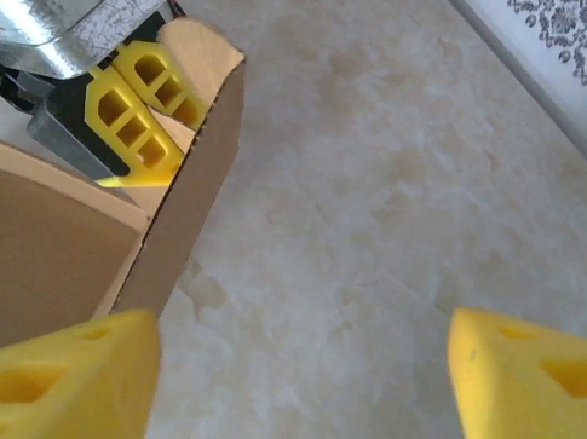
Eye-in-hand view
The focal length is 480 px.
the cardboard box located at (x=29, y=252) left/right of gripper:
Left
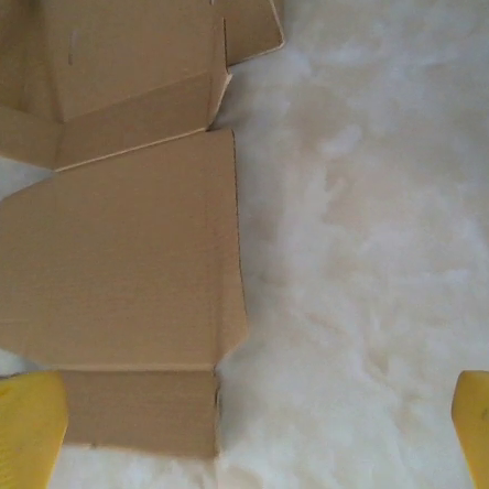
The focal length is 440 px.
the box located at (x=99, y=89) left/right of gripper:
Left
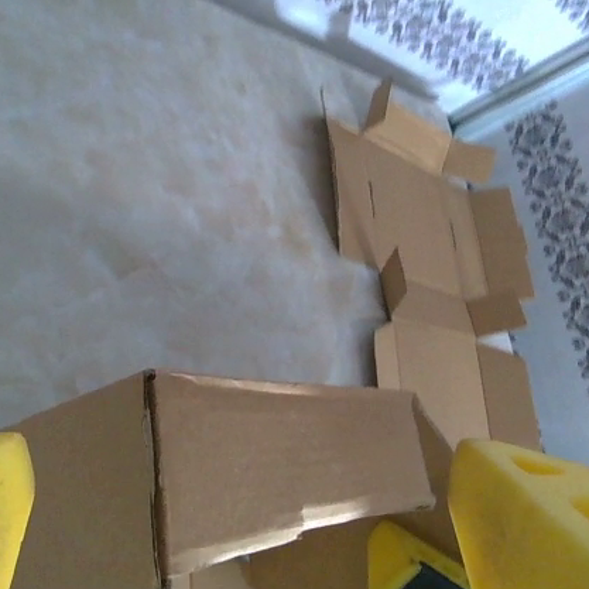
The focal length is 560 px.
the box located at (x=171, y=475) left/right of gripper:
Left
